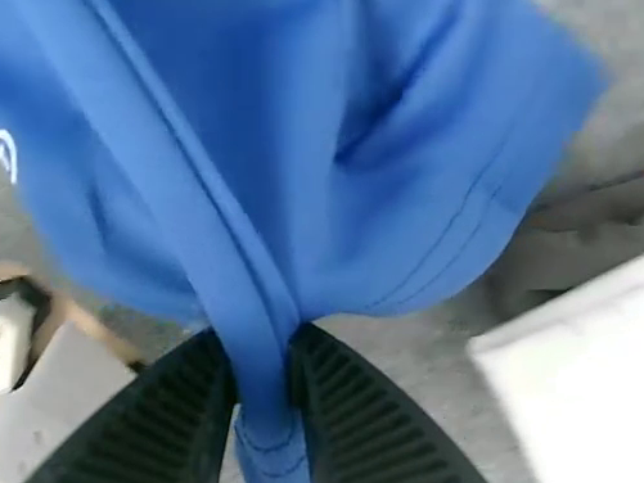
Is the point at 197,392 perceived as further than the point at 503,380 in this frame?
No

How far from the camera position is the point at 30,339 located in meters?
0.218

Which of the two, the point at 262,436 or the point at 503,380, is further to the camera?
the point at 503,380

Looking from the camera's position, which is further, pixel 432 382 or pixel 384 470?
pixel 432 382

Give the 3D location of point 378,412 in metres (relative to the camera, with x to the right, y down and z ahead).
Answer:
(0.010, 0.030, 0.102)

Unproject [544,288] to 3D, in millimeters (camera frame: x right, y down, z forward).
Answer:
(77, 16, 203)

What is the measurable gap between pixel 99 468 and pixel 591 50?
20.4 cm

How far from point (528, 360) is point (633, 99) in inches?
4.09

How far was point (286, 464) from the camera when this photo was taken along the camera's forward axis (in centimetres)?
14.0

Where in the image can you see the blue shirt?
[274,118]

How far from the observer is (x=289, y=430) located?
136mm

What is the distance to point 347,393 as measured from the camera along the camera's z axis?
107 mm

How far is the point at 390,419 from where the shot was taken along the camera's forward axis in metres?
0.099

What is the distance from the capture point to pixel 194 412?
0.331 ft

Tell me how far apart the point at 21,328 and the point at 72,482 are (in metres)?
0.147

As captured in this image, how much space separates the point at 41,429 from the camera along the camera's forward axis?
0.142 metres

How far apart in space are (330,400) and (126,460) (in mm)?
37

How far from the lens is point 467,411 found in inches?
10.19
